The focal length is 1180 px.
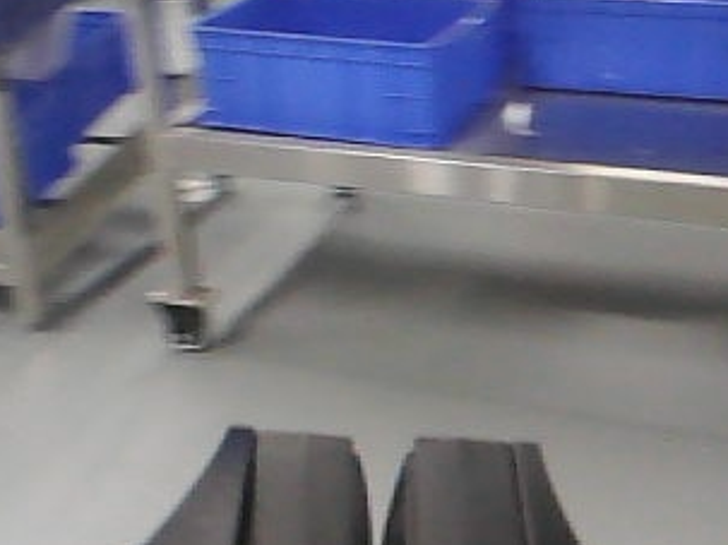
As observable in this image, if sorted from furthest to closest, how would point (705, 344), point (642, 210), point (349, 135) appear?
point (705, 344) → point (349, 135) → point (642, 210)

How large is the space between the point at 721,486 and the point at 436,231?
0.93 metres

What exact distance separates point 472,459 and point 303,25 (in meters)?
2.12

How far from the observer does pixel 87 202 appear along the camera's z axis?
2.23m

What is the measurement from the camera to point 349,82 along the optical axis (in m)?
1.72

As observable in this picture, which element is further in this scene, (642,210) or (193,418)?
(193,418)

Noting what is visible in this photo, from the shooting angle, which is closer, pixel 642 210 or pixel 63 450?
pixel 642 210

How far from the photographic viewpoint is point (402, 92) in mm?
1673

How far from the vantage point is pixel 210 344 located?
202.5 centimetres

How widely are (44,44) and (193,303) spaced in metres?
0.53

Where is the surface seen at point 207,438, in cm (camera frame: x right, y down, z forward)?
(-23.1, 24.6, 176.3)

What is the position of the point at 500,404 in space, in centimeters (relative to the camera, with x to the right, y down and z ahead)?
(21.2, 20.4, 183.3)

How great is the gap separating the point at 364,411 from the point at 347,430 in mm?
62

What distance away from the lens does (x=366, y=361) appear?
1.96 m

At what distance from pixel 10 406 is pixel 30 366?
0.397ft

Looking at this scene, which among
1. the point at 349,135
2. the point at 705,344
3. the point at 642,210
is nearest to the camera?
the point at 642,210

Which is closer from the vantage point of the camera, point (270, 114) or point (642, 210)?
point (642, 210)

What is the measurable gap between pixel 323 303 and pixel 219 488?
2.03 metres

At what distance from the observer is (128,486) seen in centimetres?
166.9

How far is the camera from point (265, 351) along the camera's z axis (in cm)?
199.4

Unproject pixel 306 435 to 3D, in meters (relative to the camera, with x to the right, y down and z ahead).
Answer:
(-0.006, 0.017, 0.124)

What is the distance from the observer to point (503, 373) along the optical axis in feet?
6.31

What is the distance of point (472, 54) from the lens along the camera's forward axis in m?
1.74
